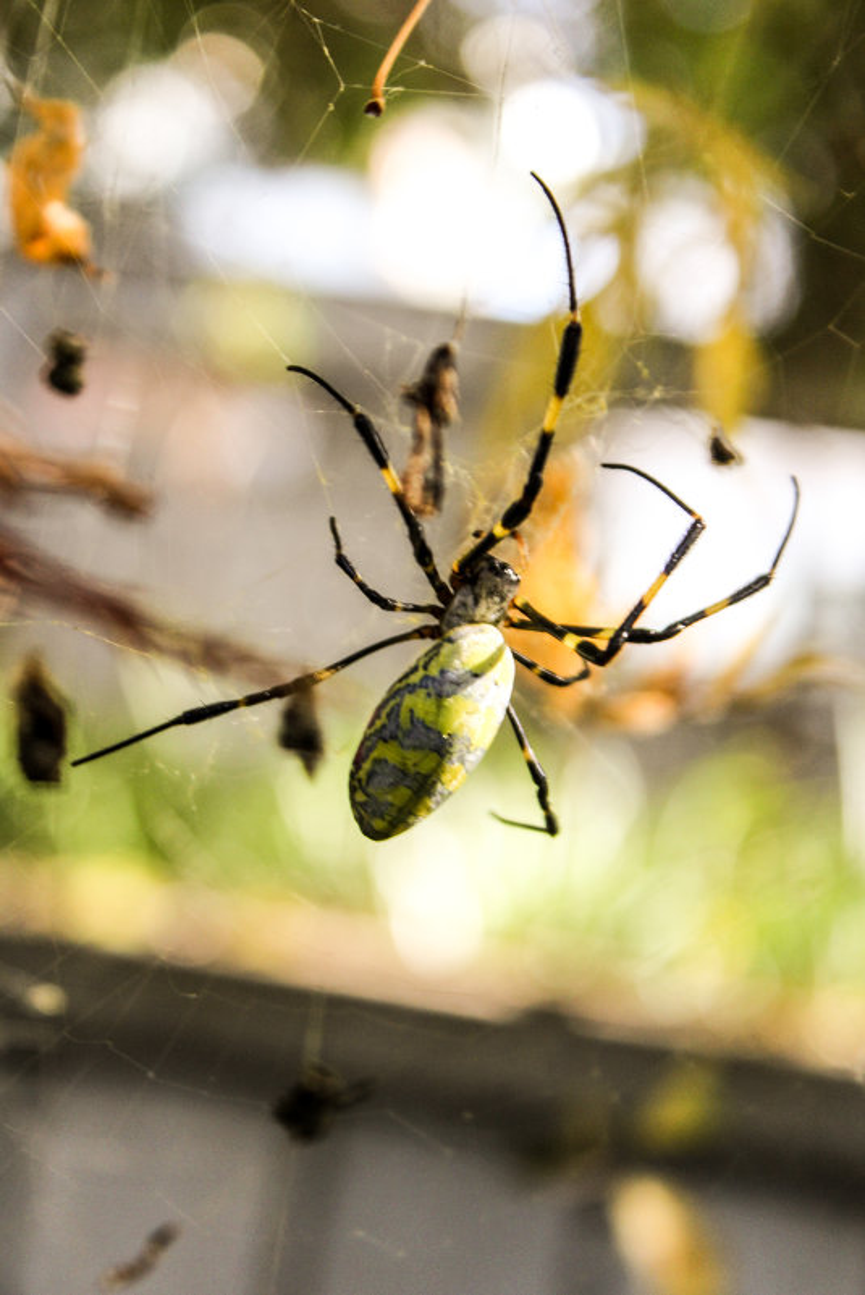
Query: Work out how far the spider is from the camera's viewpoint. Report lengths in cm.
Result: 13.2 cm
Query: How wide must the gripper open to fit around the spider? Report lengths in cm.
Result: 5.6 cm
